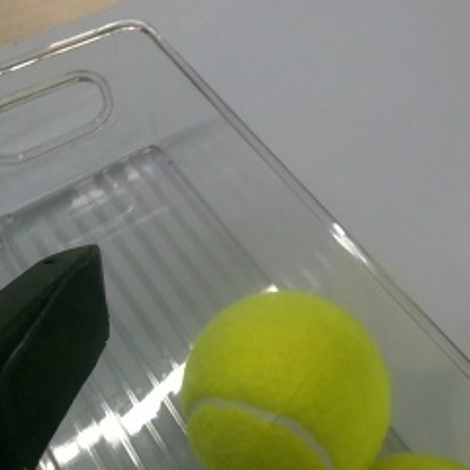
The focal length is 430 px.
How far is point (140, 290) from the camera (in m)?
0.192
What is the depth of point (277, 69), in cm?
26.6
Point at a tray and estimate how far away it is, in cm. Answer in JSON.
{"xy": [75, 147], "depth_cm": 22.4}
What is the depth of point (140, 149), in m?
0.228
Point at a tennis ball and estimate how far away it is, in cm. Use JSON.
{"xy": [286, 382], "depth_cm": 11.5}
